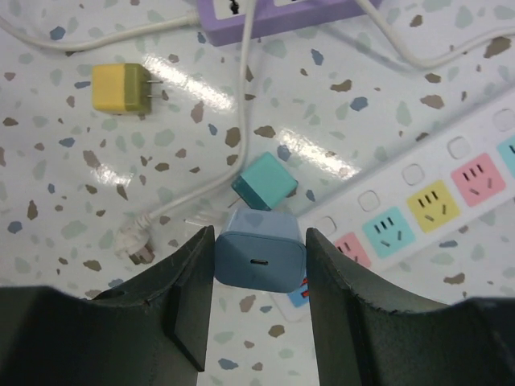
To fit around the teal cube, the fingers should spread 44 mm.
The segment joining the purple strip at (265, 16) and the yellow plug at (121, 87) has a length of 137 mm.
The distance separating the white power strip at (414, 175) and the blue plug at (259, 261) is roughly 177 mm.
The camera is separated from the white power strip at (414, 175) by 259 mm.
